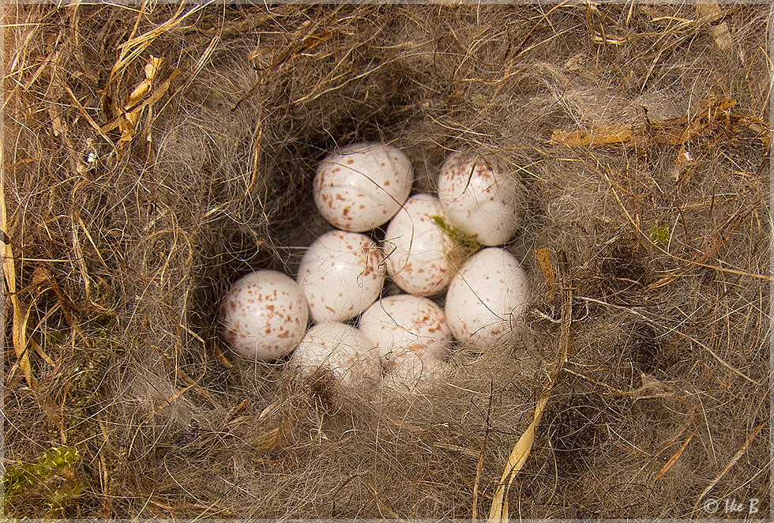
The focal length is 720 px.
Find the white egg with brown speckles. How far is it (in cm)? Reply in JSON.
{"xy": [487, 299], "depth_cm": 10.8}
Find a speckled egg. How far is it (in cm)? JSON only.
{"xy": [421, 248], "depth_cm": 11.3}
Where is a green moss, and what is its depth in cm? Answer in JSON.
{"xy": [456, 234], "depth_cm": 11.4}
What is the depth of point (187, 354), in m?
0.11
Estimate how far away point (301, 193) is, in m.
0.12
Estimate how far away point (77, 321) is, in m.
0.10
